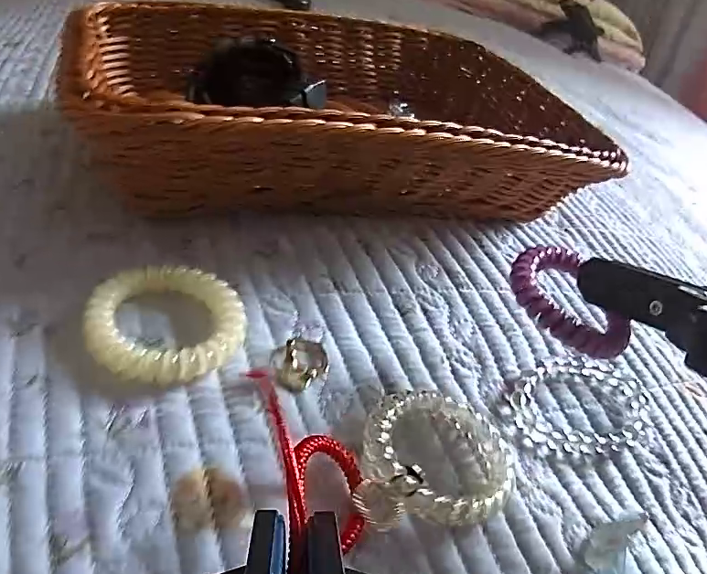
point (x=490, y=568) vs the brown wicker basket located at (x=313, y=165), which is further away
The brown wicker basket located at (x=313, y=165).
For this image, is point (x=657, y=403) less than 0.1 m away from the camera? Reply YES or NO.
NO.
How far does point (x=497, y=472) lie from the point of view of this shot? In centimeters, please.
About 17.4 cm.
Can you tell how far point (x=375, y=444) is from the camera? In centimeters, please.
About 16.6 cm.
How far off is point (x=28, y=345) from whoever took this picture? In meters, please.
About 0.163 m.
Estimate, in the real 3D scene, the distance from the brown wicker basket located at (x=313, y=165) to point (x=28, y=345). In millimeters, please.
About 129 mm.
